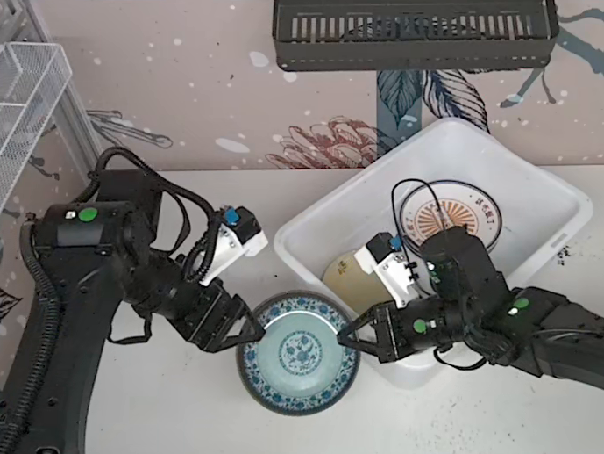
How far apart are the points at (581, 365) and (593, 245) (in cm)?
59.5
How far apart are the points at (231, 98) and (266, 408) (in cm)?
60.3
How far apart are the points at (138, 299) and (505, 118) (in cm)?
78.9
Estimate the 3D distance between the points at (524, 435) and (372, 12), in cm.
65.8
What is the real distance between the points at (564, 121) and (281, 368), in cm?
72.8
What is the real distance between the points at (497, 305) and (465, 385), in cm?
31.8
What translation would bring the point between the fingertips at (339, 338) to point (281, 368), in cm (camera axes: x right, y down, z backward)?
-7.1, 3.5, 1.1
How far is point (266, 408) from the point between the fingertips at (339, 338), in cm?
12.2
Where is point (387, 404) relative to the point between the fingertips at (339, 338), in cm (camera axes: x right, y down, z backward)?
6.2, 12.0, -13.6
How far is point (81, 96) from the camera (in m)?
1.139
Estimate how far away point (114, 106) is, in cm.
115.6
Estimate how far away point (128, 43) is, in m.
1.084
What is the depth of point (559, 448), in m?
0.887
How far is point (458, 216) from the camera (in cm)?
112.6
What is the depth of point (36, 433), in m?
0.432
